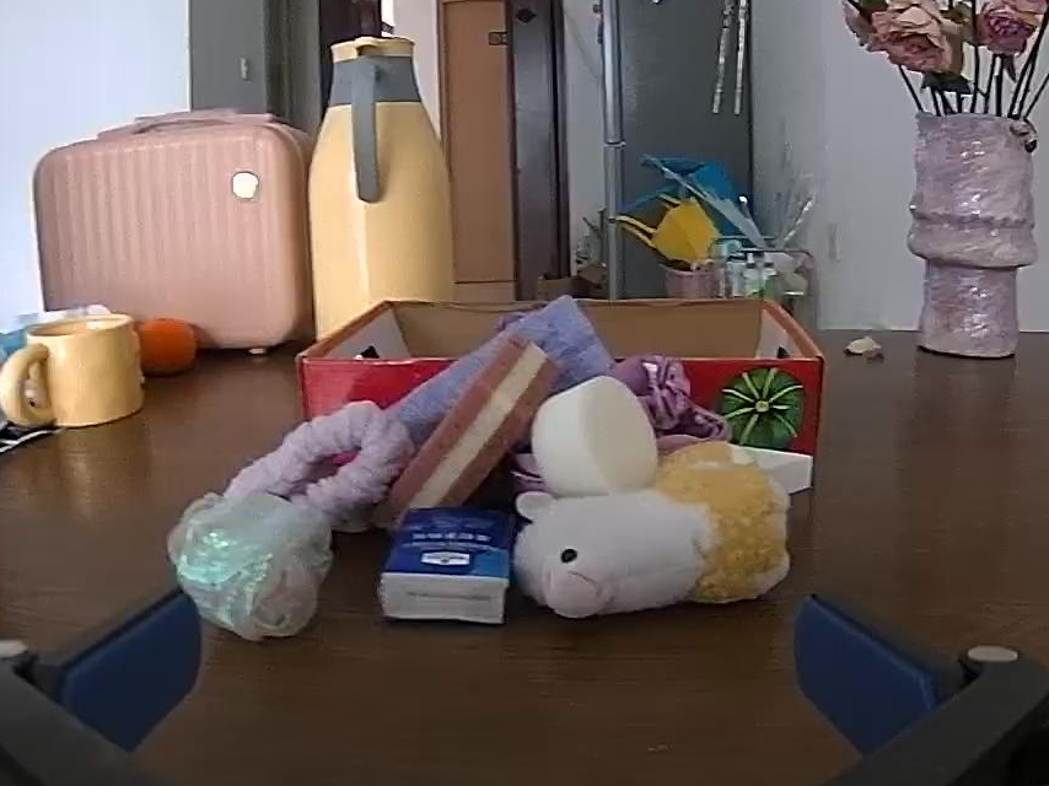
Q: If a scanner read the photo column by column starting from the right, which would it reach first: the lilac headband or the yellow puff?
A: The yellow puff
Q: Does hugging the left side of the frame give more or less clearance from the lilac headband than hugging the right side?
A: Less
